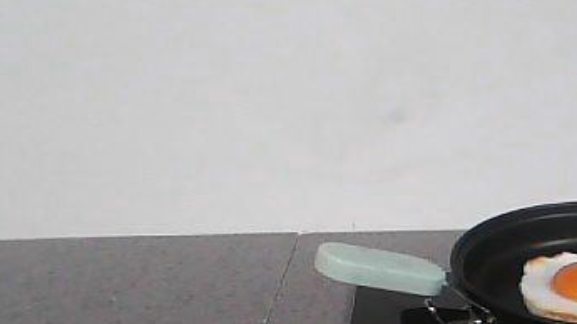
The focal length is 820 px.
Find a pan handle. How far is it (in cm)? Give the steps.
Position in the image: (365, 266)
Opposite edges: (314, 258), (445, 280)
Size in pixels = √((445 − 314)² + (280 − 258)²) = 133 px
Actual size ≈ 6.4 cm
Depth = focal length × actual size ÷ size in pixels = 820 × 6.4 ÷ 133 = 39.5 cm
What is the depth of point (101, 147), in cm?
70.9
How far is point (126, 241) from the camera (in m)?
0.736
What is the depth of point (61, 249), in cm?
72.4
